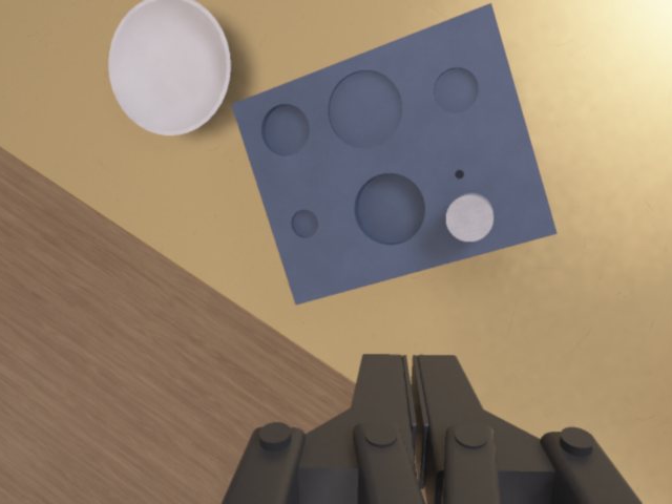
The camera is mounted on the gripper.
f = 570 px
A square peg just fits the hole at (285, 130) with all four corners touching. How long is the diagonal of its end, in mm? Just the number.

32

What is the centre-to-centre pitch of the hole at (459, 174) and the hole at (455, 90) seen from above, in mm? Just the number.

48

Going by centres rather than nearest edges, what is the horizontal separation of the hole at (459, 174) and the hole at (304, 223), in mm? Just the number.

101

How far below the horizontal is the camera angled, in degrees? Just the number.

73

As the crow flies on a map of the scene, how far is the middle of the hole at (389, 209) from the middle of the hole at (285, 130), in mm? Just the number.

83

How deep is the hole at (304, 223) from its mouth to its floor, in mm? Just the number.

5

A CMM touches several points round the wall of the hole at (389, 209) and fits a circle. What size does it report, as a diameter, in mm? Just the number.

44

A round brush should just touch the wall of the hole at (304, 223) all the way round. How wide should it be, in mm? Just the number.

18

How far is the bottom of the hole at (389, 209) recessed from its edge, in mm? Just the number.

12

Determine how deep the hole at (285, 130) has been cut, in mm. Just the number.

6

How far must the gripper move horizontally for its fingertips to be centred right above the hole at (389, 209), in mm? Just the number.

49

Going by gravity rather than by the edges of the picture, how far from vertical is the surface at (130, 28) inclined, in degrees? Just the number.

35

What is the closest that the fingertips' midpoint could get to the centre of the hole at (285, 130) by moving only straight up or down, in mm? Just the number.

130

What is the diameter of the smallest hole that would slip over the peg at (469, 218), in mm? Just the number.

25

